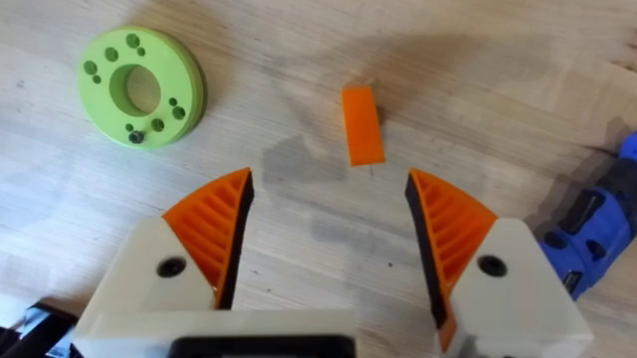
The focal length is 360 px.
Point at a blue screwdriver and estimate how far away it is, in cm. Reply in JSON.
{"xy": [597, 224], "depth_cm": 25.7}
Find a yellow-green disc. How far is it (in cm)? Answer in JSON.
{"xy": [141, 89], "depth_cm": 28.3}
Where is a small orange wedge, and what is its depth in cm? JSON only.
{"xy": [362, 125], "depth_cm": 21.6}
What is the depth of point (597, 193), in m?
0.26
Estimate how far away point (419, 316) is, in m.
0.33
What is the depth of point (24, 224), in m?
0.32
